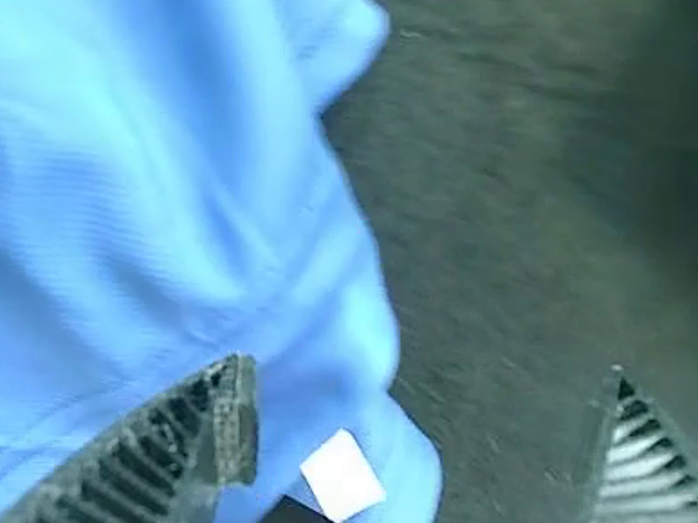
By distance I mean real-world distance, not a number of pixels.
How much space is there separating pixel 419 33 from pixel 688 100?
77 mm

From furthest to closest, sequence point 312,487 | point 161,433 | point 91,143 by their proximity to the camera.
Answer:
point 312,487, point 91,143, point 161,433

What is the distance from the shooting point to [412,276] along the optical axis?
0.718 ft

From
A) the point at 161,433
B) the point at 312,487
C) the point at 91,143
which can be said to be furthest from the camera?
the point at 312,487

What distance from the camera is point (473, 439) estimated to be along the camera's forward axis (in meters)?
0.22

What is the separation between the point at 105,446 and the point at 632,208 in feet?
0.56

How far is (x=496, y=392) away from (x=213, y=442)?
12.0 centimetres

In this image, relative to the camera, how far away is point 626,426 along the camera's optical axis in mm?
111

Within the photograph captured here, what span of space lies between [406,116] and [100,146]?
9.3 centimetres

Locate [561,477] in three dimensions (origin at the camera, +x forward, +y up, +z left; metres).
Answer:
(0.225, -0.057, -0.056)

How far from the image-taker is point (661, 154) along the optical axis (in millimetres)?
233

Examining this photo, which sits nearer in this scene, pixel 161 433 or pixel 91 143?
pixel 161 433

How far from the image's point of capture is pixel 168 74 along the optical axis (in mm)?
167

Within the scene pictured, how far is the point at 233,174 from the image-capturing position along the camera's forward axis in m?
0.17

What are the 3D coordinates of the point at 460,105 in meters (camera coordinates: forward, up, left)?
(0.222, 0.042, -0.030)

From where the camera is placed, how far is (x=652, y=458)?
105 mm

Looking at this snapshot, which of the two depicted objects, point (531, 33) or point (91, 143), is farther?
point (531, 33)

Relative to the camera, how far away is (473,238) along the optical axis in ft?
0.73

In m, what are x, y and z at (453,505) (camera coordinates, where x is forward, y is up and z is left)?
(0.219, -0.064, -0.027)

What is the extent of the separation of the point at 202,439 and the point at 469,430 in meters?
0.12

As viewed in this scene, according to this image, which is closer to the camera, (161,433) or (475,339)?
(161,433)

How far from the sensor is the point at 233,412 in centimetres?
12.4

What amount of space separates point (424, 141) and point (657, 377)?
0.09 meters
